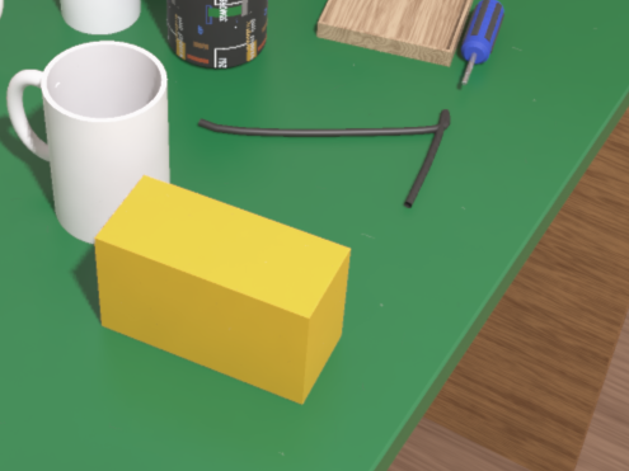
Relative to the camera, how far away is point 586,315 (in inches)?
62.71

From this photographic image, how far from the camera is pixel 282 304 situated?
2.500 feet

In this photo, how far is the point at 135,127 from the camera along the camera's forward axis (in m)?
0.827

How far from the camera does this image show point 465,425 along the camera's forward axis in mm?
1844

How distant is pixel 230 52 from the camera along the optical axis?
1.006 m

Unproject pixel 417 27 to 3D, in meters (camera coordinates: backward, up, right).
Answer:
(-1.062, 0.160, 0.079)

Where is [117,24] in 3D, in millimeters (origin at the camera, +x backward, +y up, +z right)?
(-1038, 158, -148)

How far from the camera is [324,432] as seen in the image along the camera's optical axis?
2.632ft

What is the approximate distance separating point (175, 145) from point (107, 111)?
7.1cm

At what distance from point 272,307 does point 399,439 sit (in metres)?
0.120

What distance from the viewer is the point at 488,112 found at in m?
1.003

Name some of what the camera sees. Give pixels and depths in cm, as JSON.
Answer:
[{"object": "mug", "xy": [97, 145], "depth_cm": 82.9}, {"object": "screwdriver", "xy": [482, 33], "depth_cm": 103.0}, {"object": "tray", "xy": [400, 4], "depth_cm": 108.1}]

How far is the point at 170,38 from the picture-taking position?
1.021 metres

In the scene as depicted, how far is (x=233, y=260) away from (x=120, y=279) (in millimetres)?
72
